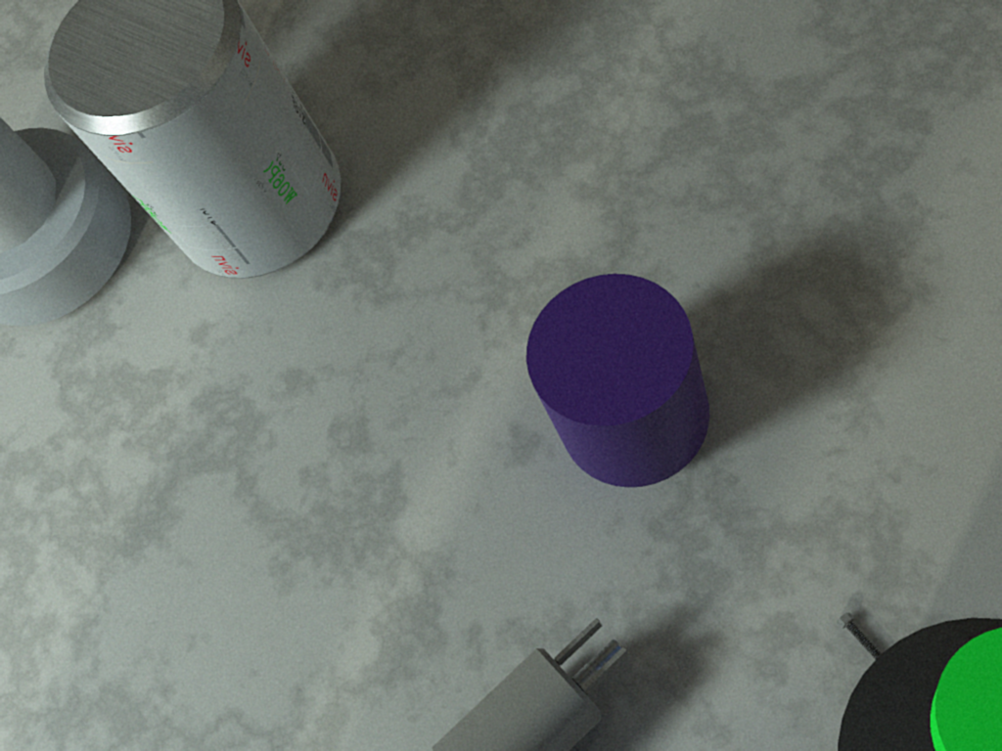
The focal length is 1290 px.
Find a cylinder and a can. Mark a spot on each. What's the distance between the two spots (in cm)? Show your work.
Cylinder: pixel (620, 378), depth ~ 40.8 cm
Can: pixel (197, 128), depth ~ 44.1 cm
Offset across the image ~ 16.5 cm
Depth offset = 44.1 - 40.8 = 3.3 cm
Distance = sqrt(offset across the image**2 + depth offset**2) = sqrt(16.5**2 + 3.3**2) = 16.8 cm
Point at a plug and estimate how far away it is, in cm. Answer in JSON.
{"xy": [537, 703], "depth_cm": 39.2}
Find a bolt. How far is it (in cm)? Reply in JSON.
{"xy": [857, 634], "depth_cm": 41.2}
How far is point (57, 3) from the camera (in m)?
0.623
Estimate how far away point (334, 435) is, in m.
0.490
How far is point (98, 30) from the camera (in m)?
0.452
